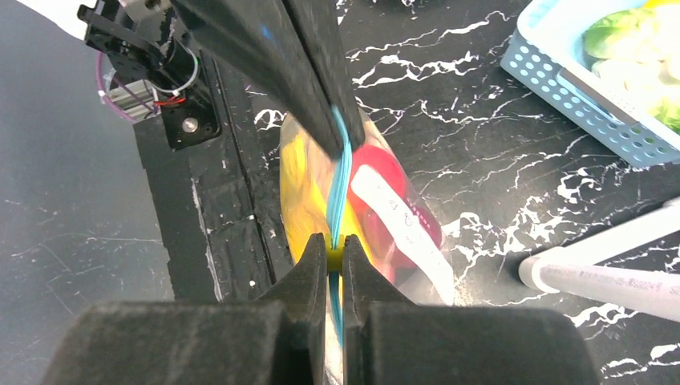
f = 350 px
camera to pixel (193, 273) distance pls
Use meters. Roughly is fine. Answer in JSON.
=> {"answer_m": 0.41}
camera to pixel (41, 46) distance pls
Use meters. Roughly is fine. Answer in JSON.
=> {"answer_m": 0.49}
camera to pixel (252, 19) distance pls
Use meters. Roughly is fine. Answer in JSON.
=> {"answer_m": 0.09}
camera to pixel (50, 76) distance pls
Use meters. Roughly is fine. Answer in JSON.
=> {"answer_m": 0.48}
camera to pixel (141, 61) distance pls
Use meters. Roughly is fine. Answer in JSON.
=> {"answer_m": 0.35}
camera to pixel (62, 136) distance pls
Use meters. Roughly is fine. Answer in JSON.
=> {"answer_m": 0.46}
